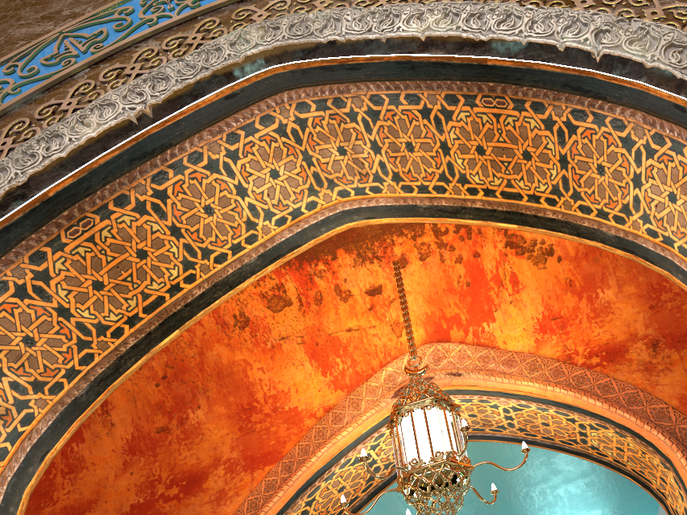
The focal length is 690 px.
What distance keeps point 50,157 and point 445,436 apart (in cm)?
260

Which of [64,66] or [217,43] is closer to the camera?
[217,43]

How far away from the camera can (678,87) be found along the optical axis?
2.57m

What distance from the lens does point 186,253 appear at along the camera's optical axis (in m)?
3.96

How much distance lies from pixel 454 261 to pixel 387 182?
1970mm

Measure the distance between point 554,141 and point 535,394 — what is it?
2.81 m

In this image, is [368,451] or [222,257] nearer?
[222,257]

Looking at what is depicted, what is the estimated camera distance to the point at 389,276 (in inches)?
230

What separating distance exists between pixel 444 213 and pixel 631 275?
2414 millimetres

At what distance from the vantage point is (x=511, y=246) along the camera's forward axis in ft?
18.7

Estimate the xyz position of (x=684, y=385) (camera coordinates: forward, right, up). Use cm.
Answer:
(497, 269, -99)

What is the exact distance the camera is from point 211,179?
3786mm

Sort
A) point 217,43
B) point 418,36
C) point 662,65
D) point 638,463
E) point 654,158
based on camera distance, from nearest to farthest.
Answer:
point 662,65 → point 654,158 → point 418,36 → point 217,43 → point 638,463

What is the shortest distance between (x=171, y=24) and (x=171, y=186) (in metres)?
0.94

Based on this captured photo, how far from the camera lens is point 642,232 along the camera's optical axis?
327 cm

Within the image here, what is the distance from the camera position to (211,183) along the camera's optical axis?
380 cm

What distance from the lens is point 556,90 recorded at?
2993 mm

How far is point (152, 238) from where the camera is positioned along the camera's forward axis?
381 centimetres

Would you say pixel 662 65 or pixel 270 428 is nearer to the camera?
pixel 662 65

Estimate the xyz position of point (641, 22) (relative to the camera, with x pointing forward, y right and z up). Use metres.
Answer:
(2.73, 1.19, 0.97)

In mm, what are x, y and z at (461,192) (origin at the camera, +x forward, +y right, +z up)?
(3840, 650, 365)

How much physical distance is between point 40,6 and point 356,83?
2218mm

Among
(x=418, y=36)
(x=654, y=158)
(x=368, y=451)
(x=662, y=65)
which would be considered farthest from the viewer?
(x=368, y=451)
